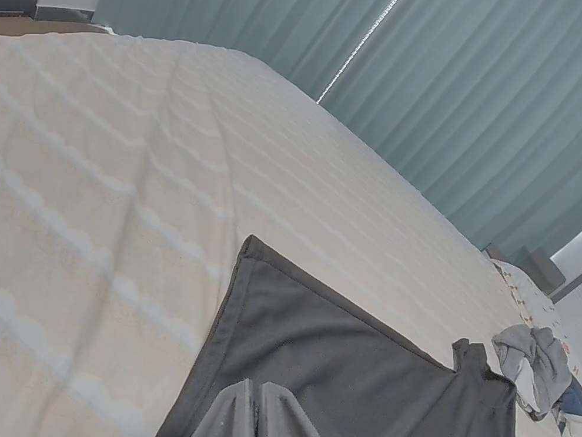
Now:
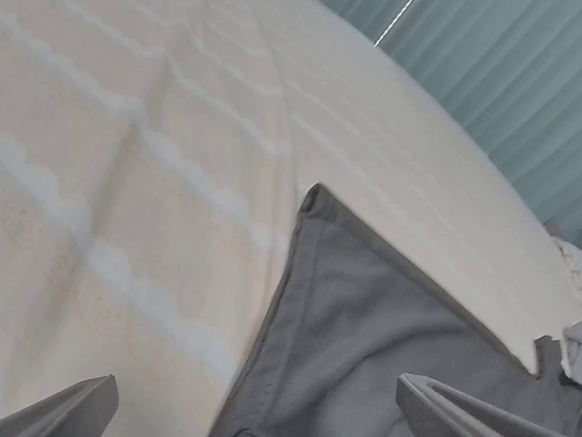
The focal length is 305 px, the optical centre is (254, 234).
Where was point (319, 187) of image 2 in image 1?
[252, 237]
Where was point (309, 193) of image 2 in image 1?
[245, 242]
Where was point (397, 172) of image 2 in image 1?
[319, 219]
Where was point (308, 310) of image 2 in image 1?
[243, 313]
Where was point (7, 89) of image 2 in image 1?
[44, 174]
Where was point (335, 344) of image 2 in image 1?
[262, 333]
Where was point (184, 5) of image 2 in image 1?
[153, 93]
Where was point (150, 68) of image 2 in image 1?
[135, 156]
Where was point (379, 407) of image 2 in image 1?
[295, 373]
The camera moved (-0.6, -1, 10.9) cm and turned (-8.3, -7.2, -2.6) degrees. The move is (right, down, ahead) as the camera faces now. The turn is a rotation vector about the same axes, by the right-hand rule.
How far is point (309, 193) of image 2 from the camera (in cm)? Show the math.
In image 1: (245, 242)
Lens distortion: small
With the camera's turn undone = (245, 242) rotated by (8.3, 7.2, 2.6) degrees = (284, 198)
Disparity in x = 284 - 309 = -25 px
Pixels from centre = 284 - 254 = 30 px
Depth = (focal length * move right - pixels from centre * move ahead) / disparity = (305 * (-0.6) - 30 * 10.9) / (-25) = (-183 - 327) / (-25) = -510 / (-25) = 20.4 cm
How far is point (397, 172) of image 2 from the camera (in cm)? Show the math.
In image 1: (319, 219)
Lens distortion: too large to triangulate
Depth by eye ~ 34.0 cm
